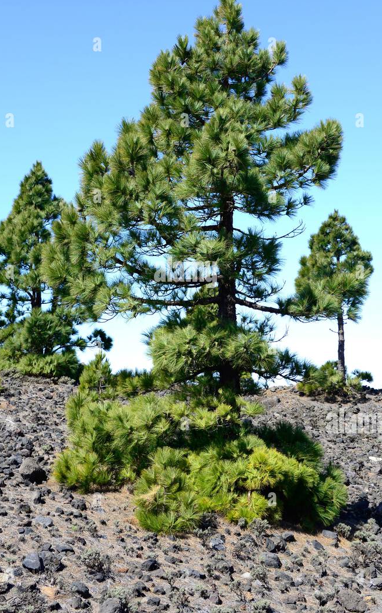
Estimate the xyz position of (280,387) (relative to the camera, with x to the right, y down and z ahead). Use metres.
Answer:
(3.93, 3.57, 25.94)

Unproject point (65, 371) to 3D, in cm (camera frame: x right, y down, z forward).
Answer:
(-403, 209, 1881)

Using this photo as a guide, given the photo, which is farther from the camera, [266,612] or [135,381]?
[135,381]

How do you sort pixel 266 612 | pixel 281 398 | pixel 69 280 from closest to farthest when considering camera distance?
pixel 266 612 → pixel 69 280 → pixel 281 398

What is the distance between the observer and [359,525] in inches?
411

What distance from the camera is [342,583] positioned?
26.0 ft

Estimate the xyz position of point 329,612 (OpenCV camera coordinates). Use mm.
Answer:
(1608, 3555, 6882)

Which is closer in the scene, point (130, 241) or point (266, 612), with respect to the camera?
point (266, 612)

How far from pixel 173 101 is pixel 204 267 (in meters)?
3.17

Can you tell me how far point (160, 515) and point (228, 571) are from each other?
1.57m

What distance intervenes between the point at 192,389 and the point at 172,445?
1068 mm

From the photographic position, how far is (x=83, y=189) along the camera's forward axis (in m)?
10.3

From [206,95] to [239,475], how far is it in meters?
6.44

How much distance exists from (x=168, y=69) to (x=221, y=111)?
1864mm

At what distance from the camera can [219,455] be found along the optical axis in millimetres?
9502

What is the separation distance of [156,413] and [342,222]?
18.3 m

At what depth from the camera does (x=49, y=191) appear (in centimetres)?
2020

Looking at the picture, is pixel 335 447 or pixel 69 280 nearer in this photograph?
pixel 69 280

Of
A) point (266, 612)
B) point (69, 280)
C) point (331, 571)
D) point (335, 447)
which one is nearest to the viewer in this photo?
point (266, 612)

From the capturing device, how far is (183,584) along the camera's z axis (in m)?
7.29

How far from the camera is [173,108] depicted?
10457 millimetres

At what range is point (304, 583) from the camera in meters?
7.76

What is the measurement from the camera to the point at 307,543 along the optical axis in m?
9.16
